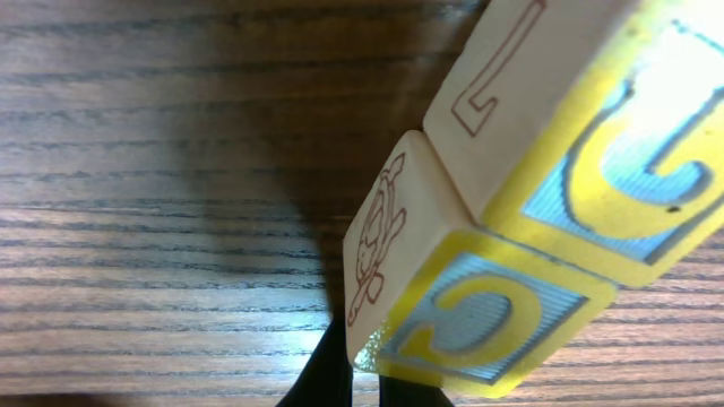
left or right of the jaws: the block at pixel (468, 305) Right
